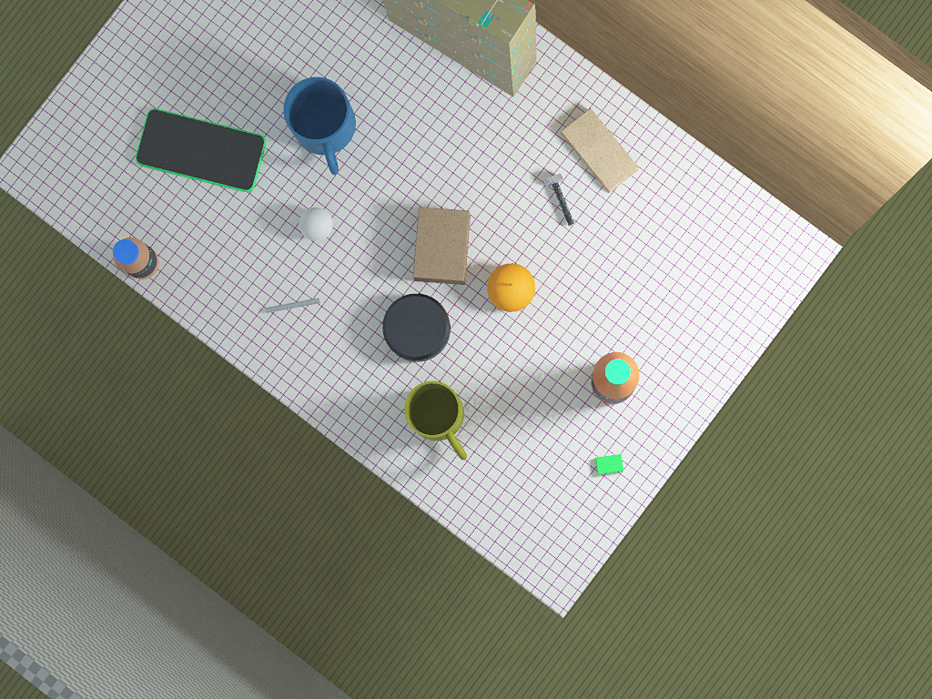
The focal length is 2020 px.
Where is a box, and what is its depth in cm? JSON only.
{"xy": [441, 246], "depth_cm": 255.1}
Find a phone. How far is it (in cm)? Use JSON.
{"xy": [200, 150], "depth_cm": 260.9}
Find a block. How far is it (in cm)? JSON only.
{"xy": [609, 464], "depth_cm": 255.0}
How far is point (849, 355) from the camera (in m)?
3.44
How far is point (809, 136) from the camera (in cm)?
254.4
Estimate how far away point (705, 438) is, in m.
3.44
